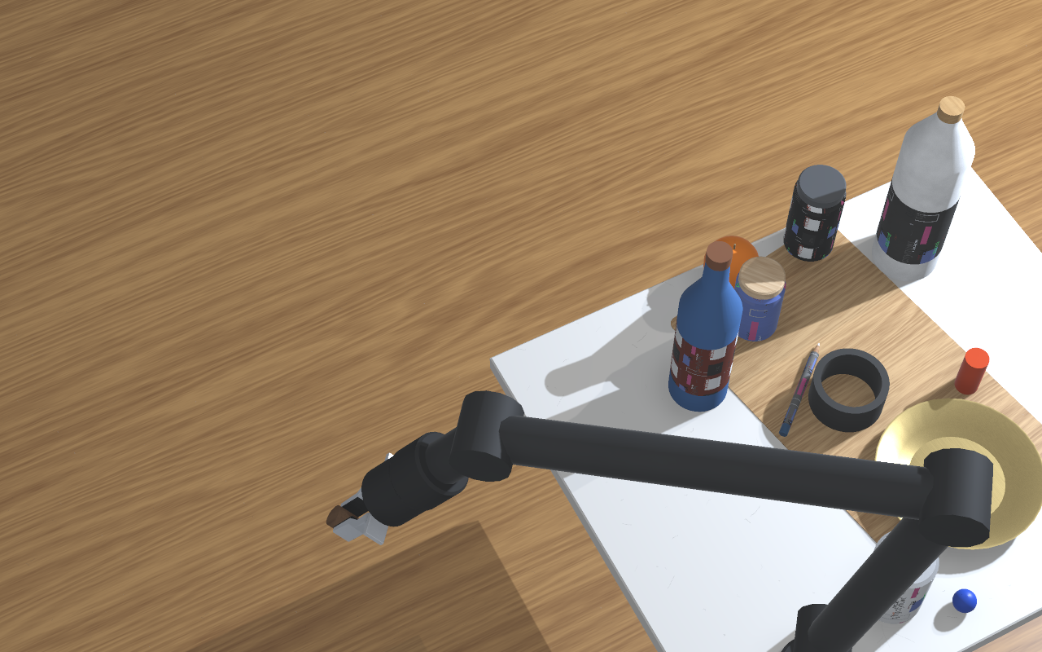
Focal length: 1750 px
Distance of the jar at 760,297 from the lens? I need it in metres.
About 2.18 meters.
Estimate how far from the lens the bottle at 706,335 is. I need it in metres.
About 2.06 meters.
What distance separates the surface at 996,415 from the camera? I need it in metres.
About 2.19 meters.
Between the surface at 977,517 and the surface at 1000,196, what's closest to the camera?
The surface at 977,517.
